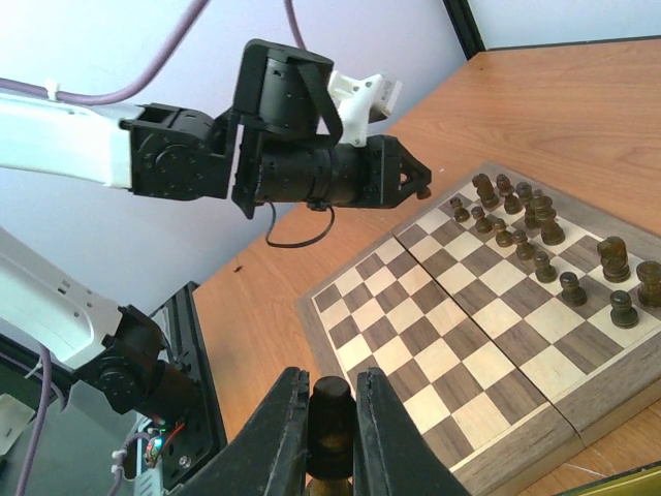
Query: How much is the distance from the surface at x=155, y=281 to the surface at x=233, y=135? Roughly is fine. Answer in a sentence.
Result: Measured in 3D, the distance from the surface at x=155, y=281 to the surface at x=233, y=135 is 53 cm.
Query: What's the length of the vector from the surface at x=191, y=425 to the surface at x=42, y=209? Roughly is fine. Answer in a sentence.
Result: A string stretched from the surface at x=191, y=425 to the surface at x=42, y=209 would measure 44 cm.
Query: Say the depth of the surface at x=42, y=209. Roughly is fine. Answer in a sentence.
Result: The surface at x=42, y=209 sits 64 cm from the camera.
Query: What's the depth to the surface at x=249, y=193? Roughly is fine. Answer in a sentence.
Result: From the lens, the surface at x=249, y=193 is about 34 cm away.
